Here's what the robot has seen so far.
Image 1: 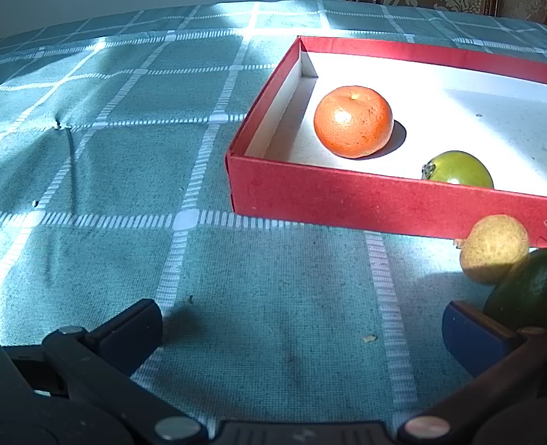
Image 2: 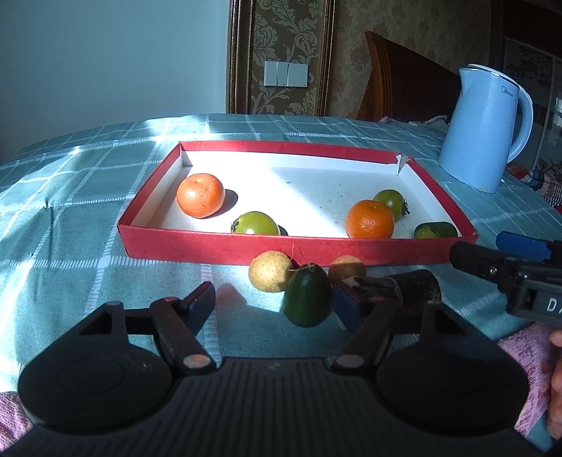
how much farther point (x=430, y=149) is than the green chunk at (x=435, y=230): 340 mm.
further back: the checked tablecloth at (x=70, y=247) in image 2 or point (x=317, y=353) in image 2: The checked tablecloth at (x=70, y=247) in image 2.
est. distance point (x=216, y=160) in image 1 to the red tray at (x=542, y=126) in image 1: 235 mm.
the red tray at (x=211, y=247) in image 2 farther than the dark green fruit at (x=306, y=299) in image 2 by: 37 mm.
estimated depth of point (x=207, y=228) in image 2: 227 mm.
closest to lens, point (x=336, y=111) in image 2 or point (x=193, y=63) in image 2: Point (x=193, y=63) in image 2.
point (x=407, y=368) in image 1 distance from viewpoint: 138 mm.
